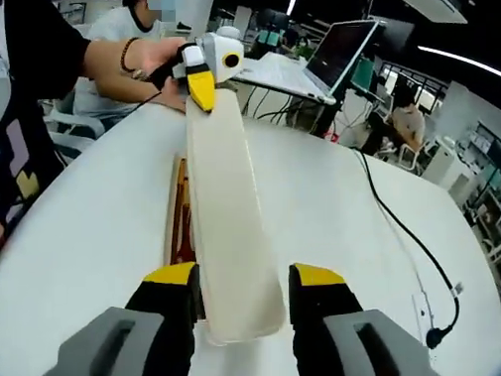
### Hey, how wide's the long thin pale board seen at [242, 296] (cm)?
4

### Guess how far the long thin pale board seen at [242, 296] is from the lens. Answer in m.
0.11

